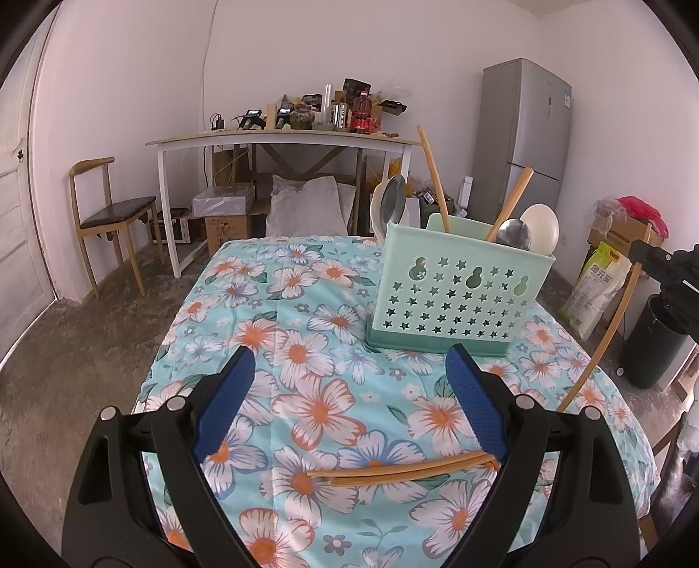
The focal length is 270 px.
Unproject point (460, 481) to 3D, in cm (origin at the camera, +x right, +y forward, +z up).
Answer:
(8.3, 14.8, -15.5)

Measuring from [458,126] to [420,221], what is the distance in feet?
3.216

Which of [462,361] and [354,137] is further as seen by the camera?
[354,137]

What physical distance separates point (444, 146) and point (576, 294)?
5.259 ft

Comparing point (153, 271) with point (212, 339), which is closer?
point (212, 339)

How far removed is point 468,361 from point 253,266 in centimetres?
36.1

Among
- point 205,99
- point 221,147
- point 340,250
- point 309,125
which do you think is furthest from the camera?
point 205,99

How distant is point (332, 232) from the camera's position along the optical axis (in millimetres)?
1601

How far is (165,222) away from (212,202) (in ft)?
0.861

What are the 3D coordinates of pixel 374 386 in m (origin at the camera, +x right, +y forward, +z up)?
(0.021, 0.231, -0.099)

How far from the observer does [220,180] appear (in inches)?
62.72

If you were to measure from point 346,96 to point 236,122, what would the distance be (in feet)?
2.482

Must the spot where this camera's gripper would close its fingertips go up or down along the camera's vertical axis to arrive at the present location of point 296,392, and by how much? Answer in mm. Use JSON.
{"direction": "down", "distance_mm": 63}

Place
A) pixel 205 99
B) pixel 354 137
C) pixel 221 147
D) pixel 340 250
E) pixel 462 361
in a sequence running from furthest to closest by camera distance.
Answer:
pixel 205 99 > pixel 221 147 > pixel 354 137 > pixel 340 250 > pixel 462 361

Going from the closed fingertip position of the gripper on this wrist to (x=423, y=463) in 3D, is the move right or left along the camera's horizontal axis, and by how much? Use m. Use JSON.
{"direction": "right", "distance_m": 0.055}

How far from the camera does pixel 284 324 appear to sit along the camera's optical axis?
0.279 m

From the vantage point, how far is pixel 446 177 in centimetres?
215.4

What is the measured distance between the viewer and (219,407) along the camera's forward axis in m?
0.074

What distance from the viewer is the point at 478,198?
6.630 ft

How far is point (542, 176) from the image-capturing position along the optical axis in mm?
1577

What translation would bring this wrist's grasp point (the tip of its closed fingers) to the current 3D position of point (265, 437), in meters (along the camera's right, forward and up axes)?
(-0.065, 0.039, -0.086)

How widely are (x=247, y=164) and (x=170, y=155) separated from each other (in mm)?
658

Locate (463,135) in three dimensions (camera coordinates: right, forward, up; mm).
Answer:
(986, 1982, 1260)

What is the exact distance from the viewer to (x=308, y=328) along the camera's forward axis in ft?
0.915

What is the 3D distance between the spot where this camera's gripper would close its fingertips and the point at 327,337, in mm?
140

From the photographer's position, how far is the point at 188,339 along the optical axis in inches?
9.92

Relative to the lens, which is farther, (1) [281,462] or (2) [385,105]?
(2) [385,105]
